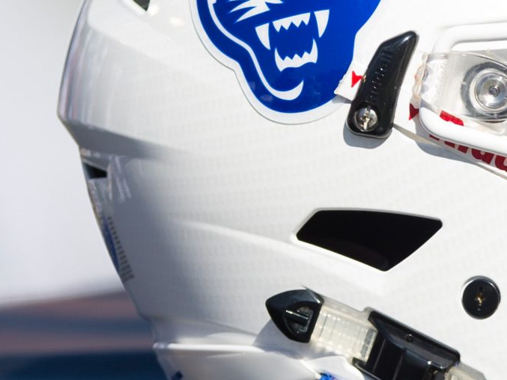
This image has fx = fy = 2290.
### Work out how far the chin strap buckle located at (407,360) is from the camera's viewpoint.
0.875 meters

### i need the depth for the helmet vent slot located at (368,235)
0.896 meters

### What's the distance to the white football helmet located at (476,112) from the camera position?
0.862 meters

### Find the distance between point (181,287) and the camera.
0.926 meters

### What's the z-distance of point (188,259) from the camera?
0.917 meters

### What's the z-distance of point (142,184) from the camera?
0.922 meters

